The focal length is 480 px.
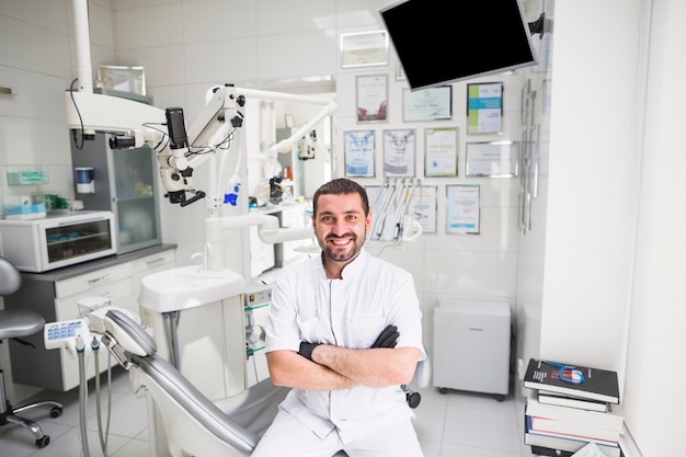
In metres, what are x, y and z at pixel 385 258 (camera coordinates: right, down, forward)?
(0.31, 0.22, 3.58)

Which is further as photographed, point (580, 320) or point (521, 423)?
point (521, 423)

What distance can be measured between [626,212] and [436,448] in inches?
62.7

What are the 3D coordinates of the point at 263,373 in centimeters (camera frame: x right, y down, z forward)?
(-60, 109, 362)

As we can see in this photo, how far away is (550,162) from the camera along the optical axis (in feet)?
6.08

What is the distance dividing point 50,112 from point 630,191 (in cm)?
359

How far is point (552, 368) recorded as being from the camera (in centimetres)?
187

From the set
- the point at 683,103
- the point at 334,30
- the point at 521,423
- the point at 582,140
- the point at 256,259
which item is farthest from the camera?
the point at 256,259

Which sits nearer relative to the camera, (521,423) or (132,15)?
(521,423)

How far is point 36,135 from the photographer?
3326mm

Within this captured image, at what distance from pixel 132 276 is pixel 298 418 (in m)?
2.31

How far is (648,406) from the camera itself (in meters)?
1.57

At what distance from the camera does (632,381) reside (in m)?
1.73

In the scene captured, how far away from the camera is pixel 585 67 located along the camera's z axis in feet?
5.85

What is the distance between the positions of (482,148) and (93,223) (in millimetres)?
2766

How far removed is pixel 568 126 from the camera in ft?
5.99

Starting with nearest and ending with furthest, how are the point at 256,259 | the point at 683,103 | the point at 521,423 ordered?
the point at 683,103
the point at 521,423
the point at 256,259

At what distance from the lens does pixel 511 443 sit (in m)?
2.66

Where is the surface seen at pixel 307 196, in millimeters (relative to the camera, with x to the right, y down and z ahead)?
(-460, -410, 6234)

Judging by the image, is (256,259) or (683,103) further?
(256,259)

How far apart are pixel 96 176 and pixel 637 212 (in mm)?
3390

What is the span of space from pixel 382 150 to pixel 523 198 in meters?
1.06

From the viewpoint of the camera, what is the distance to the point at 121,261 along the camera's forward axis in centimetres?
338
